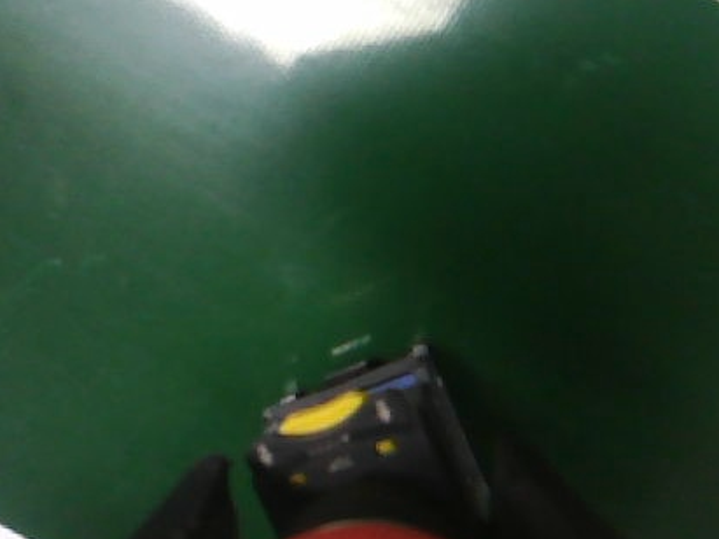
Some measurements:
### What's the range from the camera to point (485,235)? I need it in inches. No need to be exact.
Roughly 6 in.

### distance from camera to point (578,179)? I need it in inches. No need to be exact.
Roughly 6 in.

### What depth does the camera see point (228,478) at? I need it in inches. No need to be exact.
Roughly 4 in.

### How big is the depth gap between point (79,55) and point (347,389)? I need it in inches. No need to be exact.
Roughly 1 in.

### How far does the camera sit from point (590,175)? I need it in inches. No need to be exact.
Roughly 6 in.

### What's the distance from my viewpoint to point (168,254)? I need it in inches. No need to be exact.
Roughly 6 in.

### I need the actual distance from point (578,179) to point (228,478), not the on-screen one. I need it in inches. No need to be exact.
Roughly 3 in.

